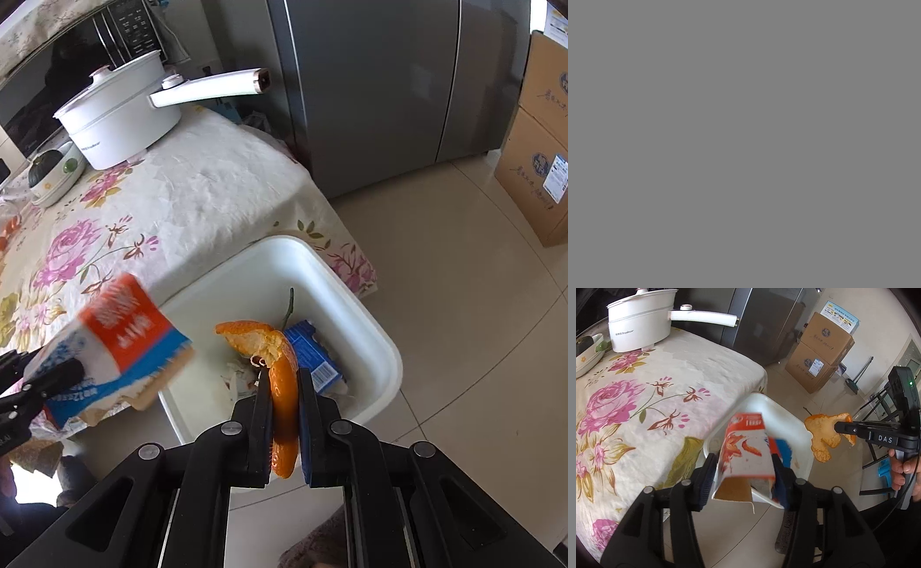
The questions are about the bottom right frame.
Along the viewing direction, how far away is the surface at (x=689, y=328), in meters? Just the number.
0.507
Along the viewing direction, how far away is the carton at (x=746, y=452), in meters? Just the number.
0.106
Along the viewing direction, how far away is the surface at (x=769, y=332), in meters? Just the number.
0.568
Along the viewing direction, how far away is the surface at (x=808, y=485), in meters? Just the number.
0.070
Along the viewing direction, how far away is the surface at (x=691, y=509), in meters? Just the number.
0.063
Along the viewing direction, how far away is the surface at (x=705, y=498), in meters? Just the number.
0.075
